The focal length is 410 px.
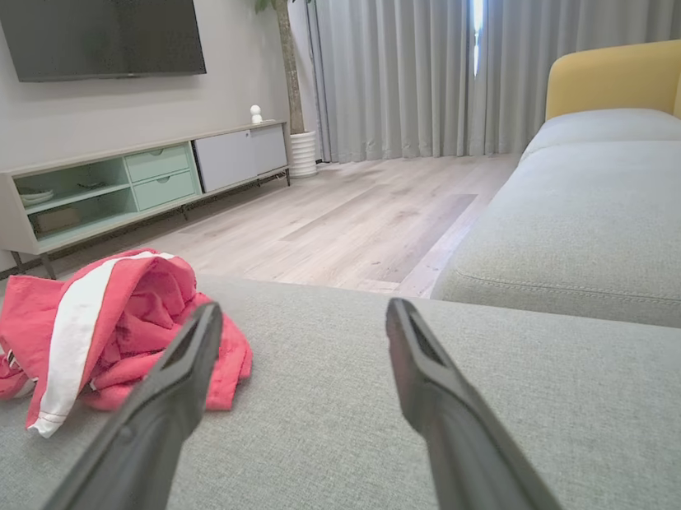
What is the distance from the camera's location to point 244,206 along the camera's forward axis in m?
2.695

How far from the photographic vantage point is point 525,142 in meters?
3.325

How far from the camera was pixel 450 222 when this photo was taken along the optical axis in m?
1.894

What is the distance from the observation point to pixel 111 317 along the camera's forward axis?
0.319 m

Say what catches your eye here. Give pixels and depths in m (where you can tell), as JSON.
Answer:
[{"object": "garment", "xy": [101, 322], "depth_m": 0.313}, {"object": "cushion", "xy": [512, 414]}, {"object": "sofa", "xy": [635, 223], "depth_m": 0.616}]

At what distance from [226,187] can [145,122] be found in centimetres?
61.9

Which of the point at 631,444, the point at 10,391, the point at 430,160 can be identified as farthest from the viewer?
the point at 430,160

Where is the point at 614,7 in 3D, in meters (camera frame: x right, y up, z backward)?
(1.772, 1.603, -2.837)

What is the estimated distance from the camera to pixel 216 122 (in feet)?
9.596

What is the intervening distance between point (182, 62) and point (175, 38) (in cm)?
13.9

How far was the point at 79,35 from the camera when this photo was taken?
6.469 feet

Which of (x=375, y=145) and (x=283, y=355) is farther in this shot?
(x=375, y=145)

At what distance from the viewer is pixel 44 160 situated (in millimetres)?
1941

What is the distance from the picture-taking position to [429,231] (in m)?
1.815

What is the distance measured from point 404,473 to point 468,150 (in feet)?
11.813

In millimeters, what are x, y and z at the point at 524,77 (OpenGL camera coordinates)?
(1343, 1302, -3198)

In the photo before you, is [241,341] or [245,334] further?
[245,334]

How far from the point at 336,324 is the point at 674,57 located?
2.563m
